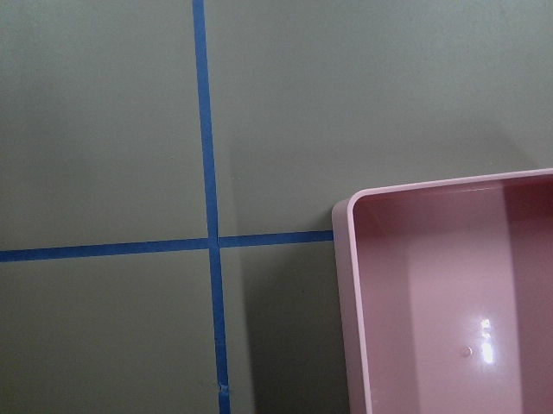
viewer distance to point (287,199) (inches):
14.6
distance from point (141,247) to point (202,310) (inches):
3.1
est. distance point (17,160) to point (183,47) (inches):
7.0
point (141,247) depth (from camera) (inches):
14.3
depth of point (47,183) (inches):
14.1
